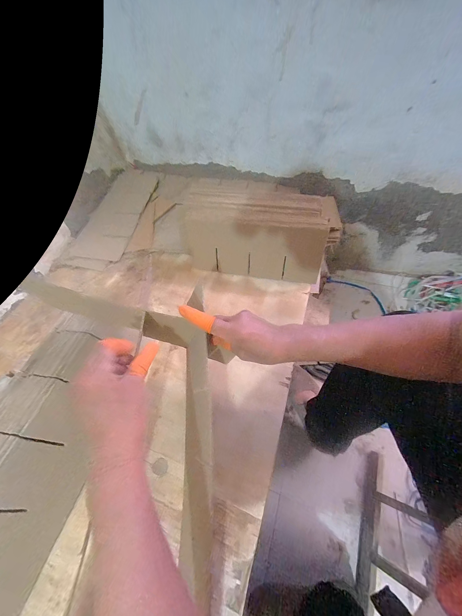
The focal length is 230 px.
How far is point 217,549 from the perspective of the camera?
328mm

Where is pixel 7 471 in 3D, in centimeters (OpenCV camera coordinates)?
(-30.3, 22.2, 30.9)

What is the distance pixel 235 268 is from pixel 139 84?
602 millimetres

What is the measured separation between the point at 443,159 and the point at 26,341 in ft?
3.984

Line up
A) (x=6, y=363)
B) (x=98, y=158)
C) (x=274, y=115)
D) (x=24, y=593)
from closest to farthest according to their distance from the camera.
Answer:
(x=24, y=593) < (x=6, y=363) < (x=274, y=115) < (x=98, y=158)

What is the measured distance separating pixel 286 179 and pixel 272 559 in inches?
41.22

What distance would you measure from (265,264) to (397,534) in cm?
72.6

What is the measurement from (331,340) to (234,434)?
0.245 meters

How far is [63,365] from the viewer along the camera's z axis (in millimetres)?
377

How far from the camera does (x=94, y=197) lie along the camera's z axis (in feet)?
2.512

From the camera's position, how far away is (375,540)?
549 millimetres

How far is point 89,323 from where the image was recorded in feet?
1.389

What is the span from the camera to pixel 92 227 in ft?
2.409

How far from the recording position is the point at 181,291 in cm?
58.0

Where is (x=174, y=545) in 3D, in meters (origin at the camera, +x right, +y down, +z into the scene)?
(-0.084, 0.355, 0.340)

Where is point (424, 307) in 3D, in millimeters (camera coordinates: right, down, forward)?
(713, -2, 841)

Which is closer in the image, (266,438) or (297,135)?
(266,438)

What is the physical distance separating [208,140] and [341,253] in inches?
25.65

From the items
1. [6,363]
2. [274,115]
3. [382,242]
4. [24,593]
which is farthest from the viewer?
[382,242]

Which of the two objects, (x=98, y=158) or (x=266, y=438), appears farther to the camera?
(x=98, y=158)

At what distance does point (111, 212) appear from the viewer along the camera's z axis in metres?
0.759

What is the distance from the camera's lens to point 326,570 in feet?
1.743

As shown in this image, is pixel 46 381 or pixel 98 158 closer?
pixel 46 381
